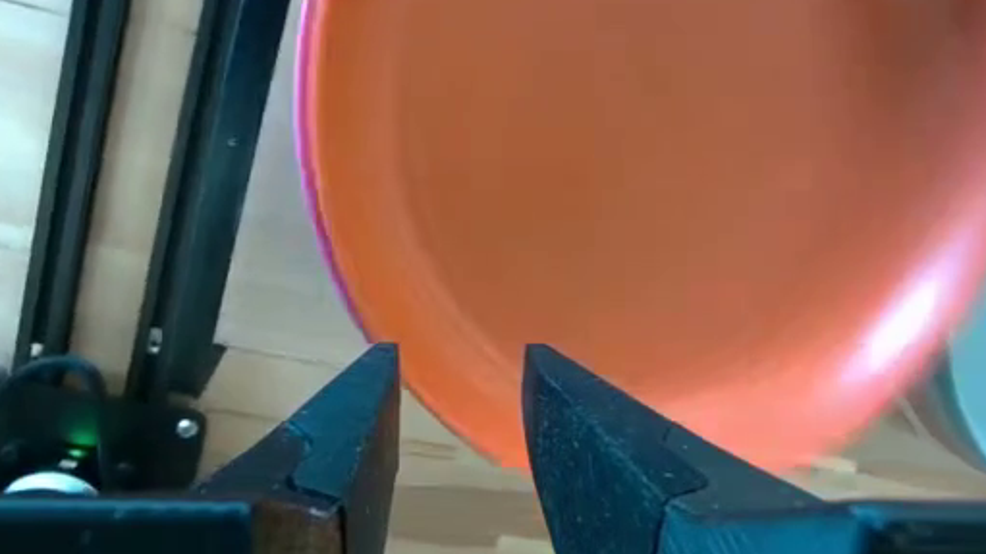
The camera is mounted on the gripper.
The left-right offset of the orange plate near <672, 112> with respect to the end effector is 2.5 in right.
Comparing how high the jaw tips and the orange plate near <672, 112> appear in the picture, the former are lower.
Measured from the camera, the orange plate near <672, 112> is 7.0 in away.
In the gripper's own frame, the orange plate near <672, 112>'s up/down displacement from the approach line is 1.4 in up.
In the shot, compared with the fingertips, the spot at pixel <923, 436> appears lower.
